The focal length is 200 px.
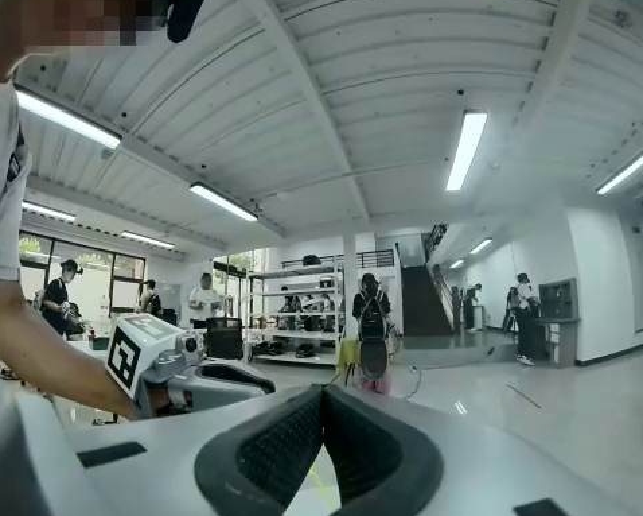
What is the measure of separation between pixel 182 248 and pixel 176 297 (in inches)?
55.30

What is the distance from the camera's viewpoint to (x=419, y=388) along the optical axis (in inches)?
89.45

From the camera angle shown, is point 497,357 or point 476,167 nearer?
point 476,167

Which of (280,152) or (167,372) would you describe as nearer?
(167,372)

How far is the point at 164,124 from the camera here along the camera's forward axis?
1.729m

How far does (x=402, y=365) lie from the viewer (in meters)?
3.316

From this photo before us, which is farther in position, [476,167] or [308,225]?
[308,225]

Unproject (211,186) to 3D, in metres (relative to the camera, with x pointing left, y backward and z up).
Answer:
(1.684, -2.900, 1.135)

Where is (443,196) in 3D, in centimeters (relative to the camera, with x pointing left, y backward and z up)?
(-211.5, -323.2, 112.6)

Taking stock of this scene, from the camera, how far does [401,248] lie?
18.835 ft

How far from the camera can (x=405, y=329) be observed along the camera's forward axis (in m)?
5.552

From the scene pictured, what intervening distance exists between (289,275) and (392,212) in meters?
2.460

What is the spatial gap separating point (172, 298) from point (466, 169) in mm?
6884

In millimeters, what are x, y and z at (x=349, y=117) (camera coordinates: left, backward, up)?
(-282, -1941, 1471)

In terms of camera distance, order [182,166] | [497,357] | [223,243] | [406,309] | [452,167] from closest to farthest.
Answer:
1. [452,167]
2. [182,166]
3. [497,357]
4. [223,243]
5. [406,309]

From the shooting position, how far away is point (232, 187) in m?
3.011

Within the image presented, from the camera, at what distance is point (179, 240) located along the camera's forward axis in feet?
15.066

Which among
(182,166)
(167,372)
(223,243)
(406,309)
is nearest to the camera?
(167,372)

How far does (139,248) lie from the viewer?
4.514 metres

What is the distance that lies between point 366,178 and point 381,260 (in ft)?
10.720

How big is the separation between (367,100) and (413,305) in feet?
18.260

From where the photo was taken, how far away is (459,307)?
16.260 ft

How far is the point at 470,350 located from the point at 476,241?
286.3 centimetres
